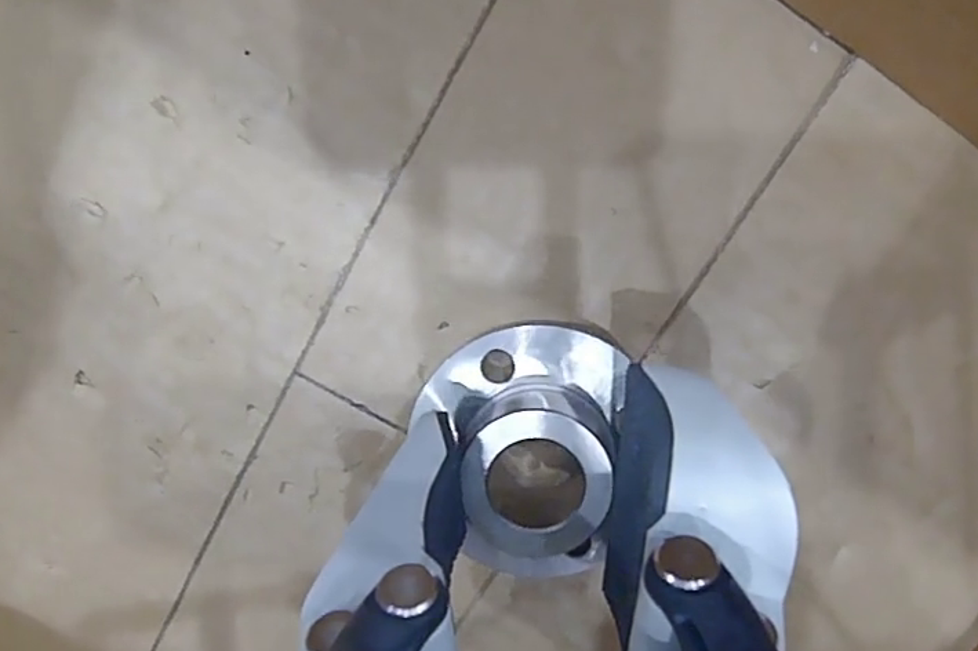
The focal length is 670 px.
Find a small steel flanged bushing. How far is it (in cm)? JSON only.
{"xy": [530, 475], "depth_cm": 12.9}
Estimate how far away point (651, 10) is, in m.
0.126
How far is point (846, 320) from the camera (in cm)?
14.4
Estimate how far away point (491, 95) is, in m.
0.130
